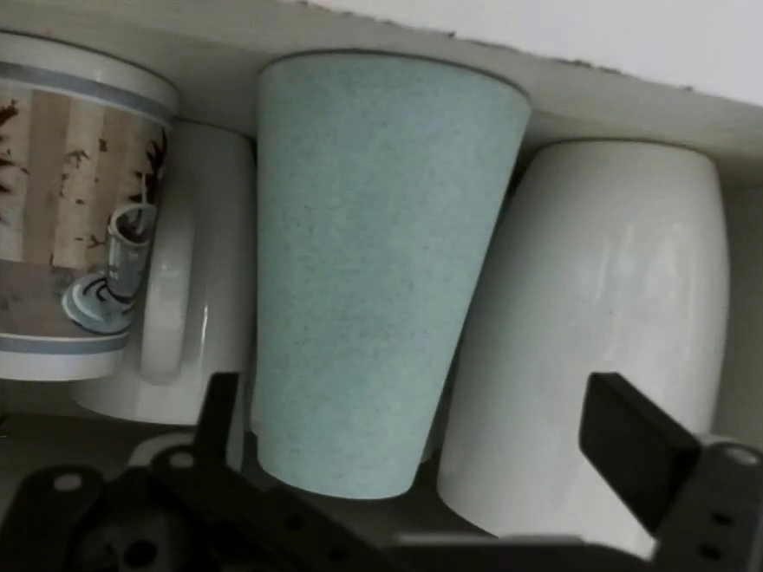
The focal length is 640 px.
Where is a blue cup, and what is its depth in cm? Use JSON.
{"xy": [392, 131], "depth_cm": 17.4}
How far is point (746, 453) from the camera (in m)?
0.12
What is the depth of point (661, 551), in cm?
8.4
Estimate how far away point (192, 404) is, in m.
0.31
